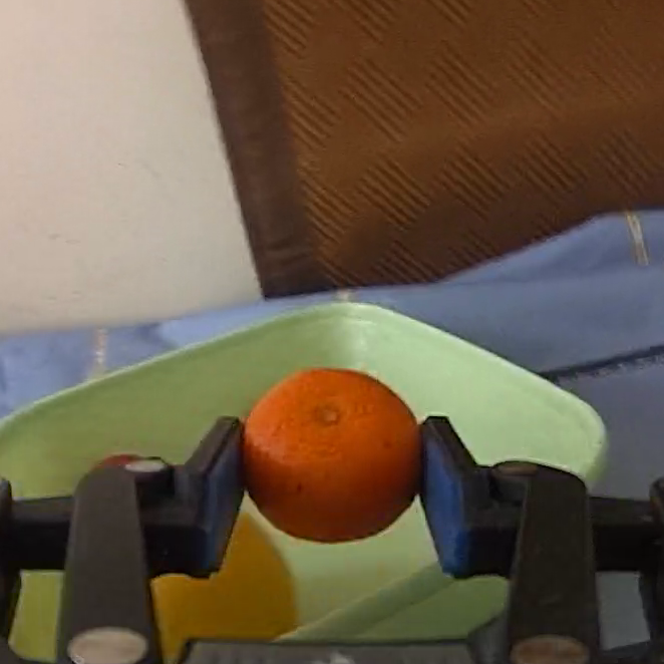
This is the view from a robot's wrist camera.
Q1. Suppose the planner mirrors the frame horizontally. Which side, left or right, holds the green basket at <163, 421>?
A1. right

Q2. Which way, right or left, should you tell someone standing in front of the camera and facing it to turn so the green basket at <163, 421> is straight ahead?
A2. right

